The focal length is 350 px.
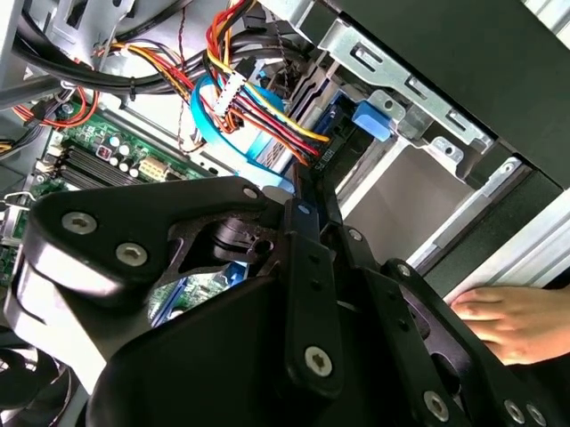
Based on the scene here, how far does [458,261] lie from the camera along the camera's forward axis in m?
0.167

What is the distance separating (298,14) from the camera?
0.400ft

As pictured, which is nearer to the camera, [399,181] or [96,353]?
[96,353]

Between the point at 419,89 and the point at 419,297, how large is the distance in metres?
0.078

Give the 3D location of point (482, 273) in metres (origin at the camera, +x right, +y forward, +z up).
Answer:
(0.222, 0.391, -0.069)

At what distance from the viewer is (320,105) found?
0.166m

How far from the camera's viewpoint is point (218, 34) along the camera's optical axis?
152 millimetres

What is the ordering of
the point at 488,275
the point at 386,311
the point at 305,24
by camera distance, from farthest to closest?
the point at 488,275 > the point at 305,24 > the point at 386,311

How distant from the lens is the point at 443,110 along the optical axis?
5.44 inches

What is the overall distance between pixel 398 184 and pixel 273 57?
0.413 feet

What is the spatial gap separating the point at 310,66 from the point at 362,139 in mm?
117

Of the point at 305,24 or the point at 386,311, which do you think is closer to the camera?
the point at 386,311

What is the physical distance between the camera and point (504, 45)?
12.3 centimetres

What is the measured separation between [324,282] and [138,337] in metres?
0.044

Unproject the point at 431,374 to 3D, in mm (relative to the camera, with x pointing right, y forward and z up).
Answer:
(32, 75, -35)

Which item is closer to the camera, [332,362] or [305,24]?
[332,362]

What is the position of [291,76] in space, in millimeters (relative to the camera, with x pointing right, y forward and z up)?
(6, 257, 99)

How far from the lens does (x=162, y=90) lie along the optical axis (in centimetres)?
24.1

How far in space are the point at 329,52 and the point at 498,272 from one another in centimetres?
36.7

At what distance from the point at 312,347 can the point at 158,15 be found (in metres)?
0.279

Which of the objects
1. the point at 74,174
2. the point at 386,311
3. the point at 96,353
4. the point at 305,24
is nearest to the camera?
the point at 96,353

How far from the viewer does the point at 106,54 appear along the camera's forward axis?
22.3 cm

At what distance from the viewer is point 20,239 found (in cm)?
32.2
